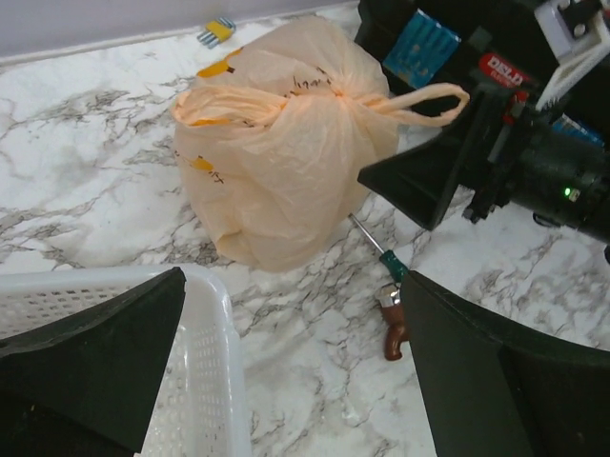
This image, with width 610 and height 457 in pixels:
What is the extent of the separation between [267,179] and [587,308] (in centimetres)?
53.2

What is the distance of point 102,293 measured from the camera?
31.3cm

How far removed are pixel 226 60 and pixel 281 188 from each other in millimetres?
124

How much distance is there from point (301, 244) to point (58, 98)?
351mm

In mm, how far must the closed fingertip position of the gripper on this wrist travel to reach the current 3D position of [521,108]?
180

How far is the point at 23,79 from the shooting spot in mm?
442

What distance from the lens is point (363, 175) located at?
11.78 inches

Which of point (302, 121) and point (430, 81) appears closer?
point (302, 121)

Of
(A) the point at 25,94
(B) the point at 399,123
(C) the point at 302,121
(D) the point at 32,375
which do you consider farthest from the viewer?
(A) the point at 25,94

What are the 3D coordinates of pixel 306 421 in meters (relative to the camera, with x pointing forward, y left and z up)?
(0.403, 0.001, -0.204)

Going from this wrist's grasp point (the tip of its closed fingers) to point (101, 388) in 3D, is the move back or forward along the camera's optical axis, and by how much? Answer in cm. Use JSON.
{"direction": "back", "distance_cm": 5.8}

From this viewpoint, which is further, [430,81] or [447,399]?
[430,81]

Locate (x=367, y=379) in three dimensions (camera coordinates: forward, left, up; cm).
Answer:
(43.4, -7.0, -17.1)

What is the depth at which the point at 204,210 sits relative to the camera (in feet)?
1.362

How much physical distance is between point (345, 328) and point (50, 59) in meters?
0.493

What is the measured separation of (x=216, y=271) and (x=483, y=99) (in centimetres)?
32.2

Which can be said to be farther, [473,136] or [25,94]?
[25,94]

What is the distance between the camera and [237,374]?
0.301 metres

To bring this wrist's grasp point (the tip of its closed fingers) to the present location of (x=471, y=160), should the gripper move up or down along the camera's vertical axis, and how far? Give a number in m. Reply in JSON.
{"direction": "up", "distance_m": 0.064}

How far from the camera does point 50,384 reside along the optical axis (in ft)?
0.240

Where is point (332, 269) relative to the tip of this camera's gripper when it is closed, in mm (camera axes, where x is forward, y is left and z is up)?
(317, -37, -27)

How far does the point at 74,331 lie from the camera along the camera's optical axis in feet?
0.279

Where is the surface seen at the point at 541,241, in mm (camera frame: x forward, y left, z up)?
(570, -361, -13)

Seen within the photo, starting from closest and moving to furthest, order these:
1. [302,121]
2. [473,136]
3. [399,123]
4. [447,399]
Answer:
[447,399], [473,136], [302,121], [399,123]

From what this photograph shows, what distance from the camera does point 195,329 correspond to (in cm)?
37.6

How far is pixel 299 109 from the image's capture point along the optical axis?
31.7 cm
